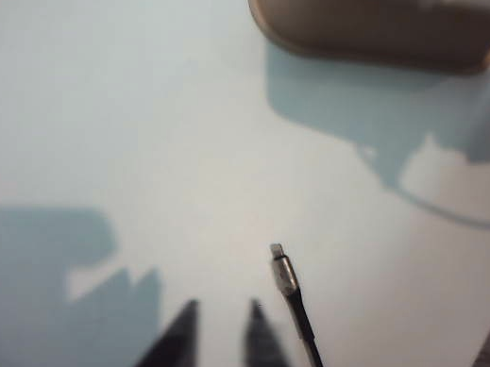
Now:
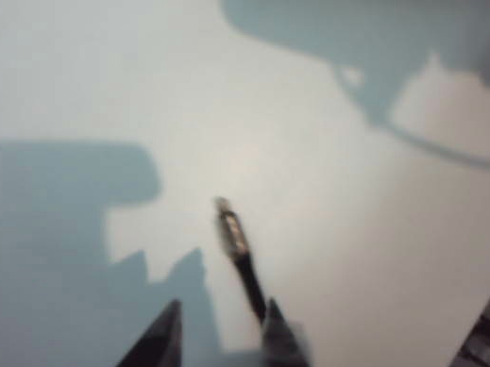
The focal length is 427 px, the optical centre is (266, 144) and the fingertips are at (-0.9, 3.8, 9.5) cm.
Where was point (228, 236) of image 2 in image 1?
[283, 275]
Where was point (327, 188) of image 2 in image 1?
[354, 240]
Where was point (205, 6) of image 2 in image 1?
[256, 95]
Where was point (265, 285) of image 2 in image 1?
[311, 316]
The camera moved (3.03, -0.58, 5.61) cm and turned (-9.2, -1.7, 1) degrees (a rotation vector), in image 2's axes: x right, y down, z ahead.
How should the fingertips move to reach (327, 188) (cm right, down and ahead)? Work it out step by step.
Same point in image 1: (354, 240)
Lens distortion: small
Without the rotation = (354, 240) rotated by (9.2, 1.7, -1) degrees = (366, 169)
Shift in x = 366 - 327 = 39 px
Pixels from centre = 366 - 266 = 100 px
Depth = (focal length × move right - pixels from centre × move ahead) / shift = (427 × 3.03 - 100 × 5.61) / 39 = (1293.81 - 561) / 39 = 732.81 / 39 = 18.8 cm
Right of the camera = (x - centre x) × depth / focal length = (327 - 266) × 18.8 / 427 = 2.7 cm
Down from the camera = (y - centre y) × depth / focal length = (188 - 144) × 18.8 / 427 = 1.9 cm
From the fingertips = (right, down, depth) - fingertips = (2.7, 1.9, 18.8) - (-0.9, 3.8, 9.5) = (3.6, -1.9, 9.3) cm
Between the fingers? no
